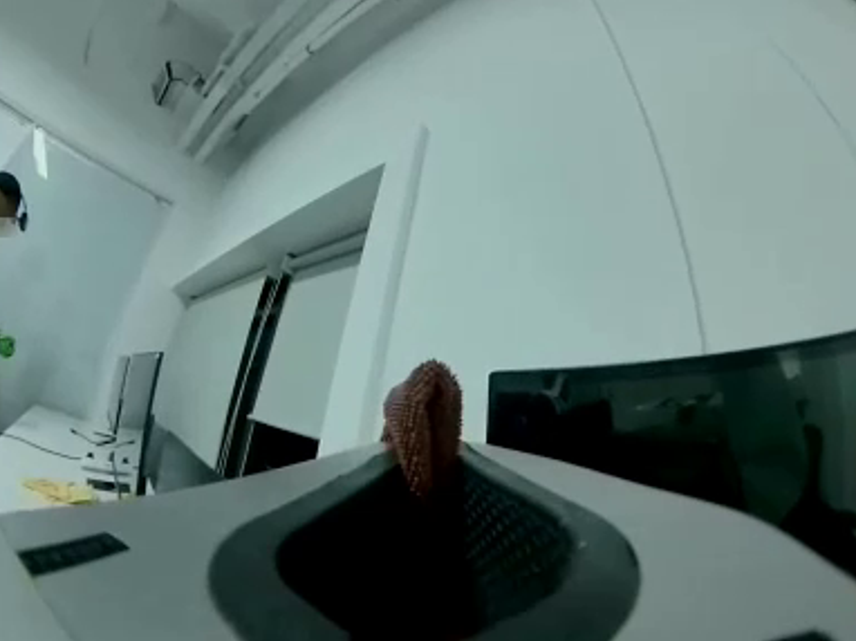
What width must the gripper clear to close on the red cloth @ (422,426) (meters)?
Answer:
I'd say 0.022 m.
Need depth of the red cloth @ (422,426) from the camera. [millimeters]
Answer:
Close to 89 mm.
